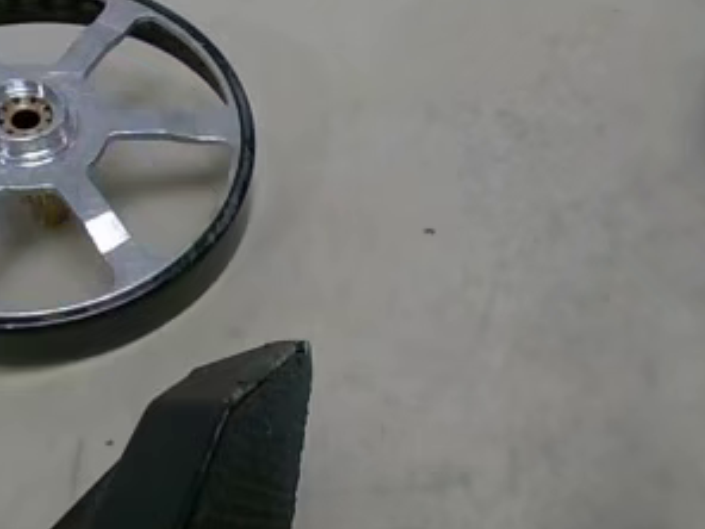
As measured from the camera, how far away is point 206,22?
20.7 cm

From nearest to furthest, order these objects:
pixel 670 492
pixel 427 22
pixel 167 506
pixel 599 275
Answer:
pixel 167 506 < pixel 670 492 < pixel 599 275 < pixel 427 22

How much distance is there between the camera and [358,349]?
5.78 inches

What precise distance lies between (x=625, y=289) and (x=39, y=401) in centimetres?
9.3

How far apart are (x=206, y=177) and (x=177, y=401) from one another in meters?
0.098

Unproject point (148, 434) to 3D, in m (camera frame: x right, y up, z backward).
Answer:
(-0.016, -0.014, -0.078)

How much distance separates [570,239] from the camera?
158 mm

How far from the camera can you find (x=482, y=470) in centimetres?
13.0

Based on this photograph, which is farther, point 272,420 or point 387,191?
point 387,191

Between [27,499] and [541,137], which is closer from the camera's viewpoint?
[27,499]

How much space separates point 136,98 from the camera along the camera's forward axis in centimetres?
19.1

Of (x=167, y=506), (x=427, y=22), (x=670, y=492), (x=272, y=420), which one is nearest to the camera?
(x=167, y=506)

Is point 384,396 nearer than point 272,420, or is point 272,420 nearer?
point 272,420

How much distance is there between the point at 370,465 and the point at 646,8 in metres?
0.125

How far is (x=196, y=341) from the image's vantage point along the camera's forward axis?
5.96 inches

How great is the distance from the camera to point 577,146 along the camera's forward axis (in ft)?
0.570

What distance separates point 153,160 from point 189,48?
0.022 meters

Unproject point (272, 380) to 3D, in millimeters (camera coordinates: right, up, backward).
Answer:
(-8, -12, -96)

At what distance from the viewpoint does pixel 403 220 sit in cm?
16.5

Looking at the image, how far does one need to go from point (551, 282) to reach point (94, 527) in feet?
0.325

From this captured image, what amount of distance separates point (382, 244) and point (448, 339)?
2.3cm

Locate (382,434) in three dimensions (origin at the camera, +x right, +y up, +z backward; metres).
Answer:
(0.004, -0.025, -0.136)

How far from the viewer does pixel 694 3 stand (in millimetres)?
201
